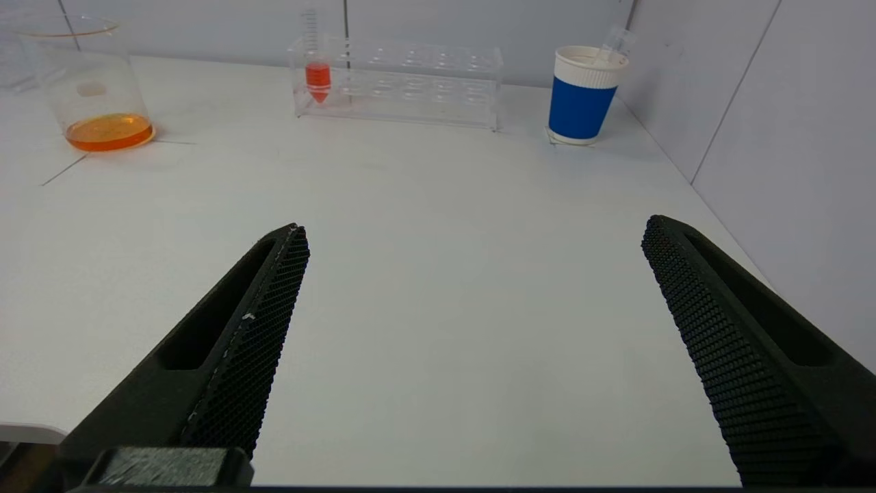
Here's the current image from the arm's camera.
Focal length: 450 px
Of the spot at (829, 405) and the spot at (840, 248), the spot at (840, 248) is lower.
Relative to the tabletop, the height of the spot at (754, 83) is 109 millimetres.
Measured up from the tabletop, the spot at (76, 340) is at 0 millimetres.
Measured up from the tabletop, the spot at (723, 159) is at 43 millimetres.
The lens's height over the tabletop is 214 millimetres.
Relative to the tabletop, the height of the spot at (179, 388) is 149 millimetres.
